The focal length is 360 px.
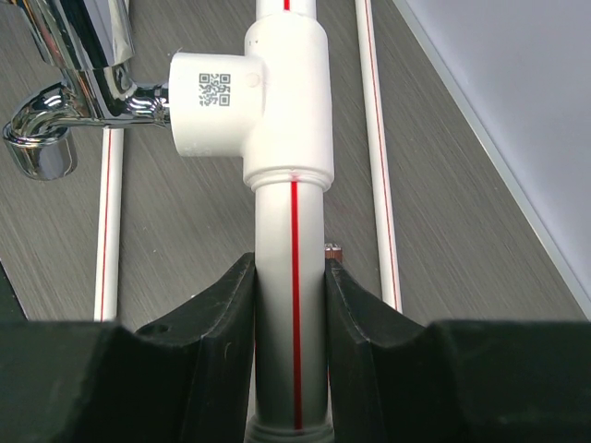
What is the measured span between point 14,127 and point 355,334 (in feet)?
0.458

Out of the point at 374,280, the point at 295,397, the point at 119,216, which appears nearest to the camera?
the point at 295,397

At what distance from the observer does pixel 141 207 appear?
0.494 metres

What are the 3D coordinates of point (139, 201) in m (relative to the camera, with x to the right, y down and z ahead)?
(-0.216, -0.027, 0.495)

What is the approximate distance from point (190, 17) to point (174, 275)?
1.295 ft

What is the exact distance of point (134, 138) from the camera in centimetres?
50.8

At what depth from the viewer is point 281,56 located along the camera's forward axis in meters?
0.127

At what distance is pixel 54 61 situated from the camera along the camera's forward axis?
11.2 centimetres

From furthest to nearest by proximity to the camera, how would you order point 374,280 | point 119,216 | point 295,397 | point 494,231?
1. point 494,231
2. point 374,280
3. point 119,216
4. point 295,397

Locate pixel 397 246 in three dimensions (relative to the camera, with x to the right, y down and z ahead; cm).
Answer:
(15.0, 3.9, 54.0)

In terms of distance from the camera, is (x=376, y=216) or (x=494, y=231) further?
(x=494, y=231)

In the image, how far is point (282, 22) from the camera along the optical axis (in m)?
0.130

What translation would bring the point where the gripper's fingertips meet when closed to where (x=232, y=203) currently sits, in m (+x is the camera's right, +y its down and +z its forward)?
(-0.089, -0.043, 0.365)

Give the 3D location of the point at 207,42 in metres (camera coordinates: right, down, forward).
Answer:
(-0.138, -0.273, 0.551)

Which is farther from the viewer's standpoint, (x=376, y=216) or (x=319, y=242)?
(x=376, y=216)

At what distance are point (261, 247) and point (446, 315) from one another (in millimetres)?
490

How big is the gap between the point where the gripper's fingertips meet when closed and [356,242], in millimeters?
394

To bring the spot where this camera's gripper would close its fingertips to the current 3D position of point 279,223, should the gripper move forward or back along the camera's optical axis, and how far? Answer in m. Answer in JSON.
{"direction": "back", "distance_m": 0.028}

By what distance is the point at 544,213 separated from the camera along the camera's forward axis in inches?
23.02

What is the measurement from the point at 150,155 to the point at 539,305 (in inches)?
24.79

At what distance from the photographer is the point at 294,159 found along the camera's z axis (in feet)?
0.398

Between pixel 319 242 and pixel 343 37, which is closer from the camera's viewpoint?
pixel 319 242

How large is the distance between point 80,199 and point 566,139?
0.675m

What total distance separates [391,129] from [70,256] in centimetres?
49.7

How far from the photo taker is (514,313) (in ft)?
1.808

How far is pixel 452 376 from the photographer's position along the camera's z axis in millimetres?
31

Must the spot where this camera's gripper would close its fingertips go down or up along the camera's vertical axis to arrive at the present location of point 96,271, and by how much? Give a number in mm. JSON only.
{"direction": "down", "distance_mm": 48}
